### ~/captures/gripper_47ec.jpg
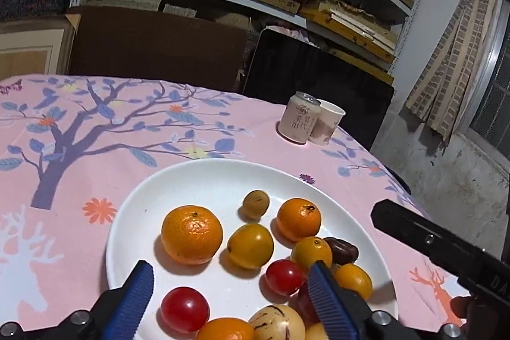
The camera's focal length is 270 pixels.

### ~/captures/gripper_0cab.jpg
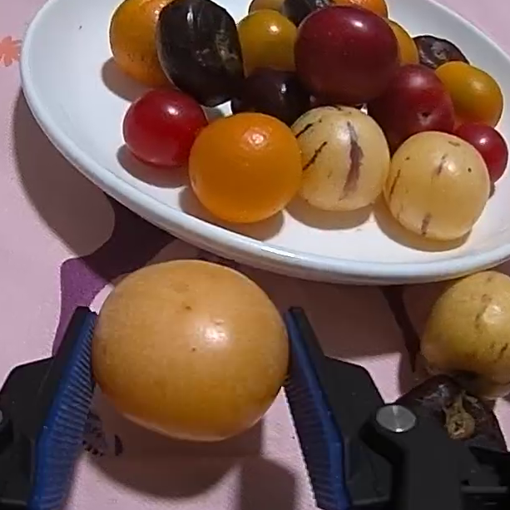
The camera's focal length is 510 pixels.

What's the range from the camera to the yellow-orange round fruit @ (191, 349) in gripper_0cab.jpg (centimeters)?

9.8

